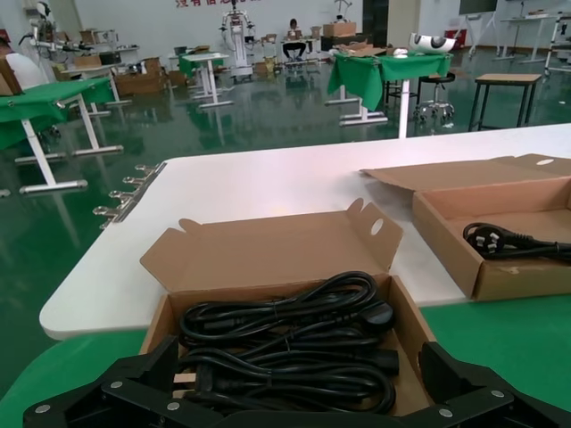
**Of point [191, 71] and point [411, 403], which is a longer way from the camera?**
point [191, 71]

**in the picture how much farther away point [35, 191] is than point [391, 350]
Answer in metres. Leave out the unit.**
2.64

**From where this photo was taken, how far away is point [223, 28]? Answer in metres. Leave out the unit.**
6.27

